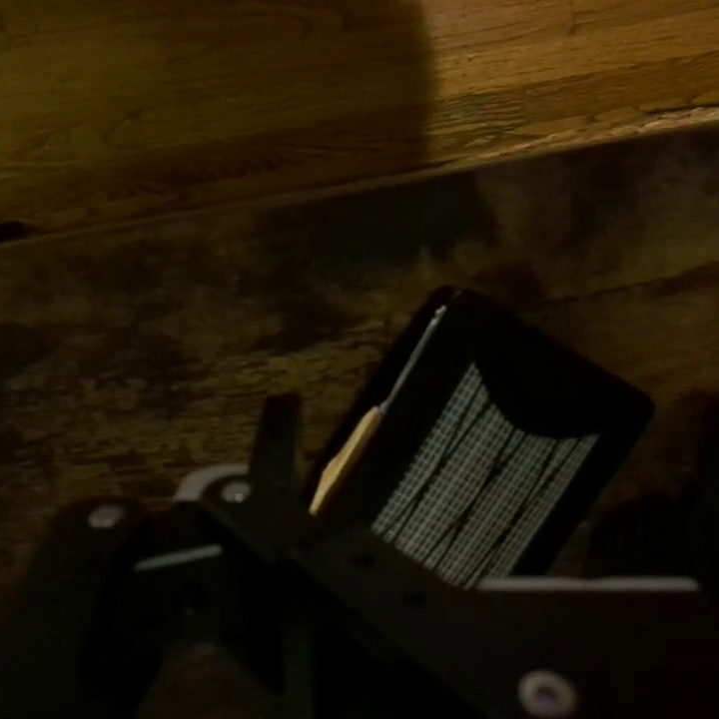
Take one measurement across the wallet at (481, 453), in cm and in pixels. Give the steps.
Real span ≈ 8.9 cm
Edge pixels: (365, 385), (582, 514)
Apparent span = √((582 − 365)² + (514 − 385)²) = 252 px
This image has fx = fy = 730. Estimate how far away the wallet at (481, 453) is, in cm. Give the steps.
Distance from the camera = focal length × real span / apparent span = 730 × 8.9 / 252 = 25.8 cm
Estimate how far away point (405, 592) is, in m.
0.086
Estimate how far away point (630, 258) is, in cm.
25.7
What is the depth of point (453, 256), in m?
0.250
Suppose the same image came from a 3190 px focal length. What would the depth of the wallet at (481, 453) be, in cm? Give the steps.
Distance from the camera = focal length × real span / apparent span = 3190 × 8.9 / 252 = 112.7 cm
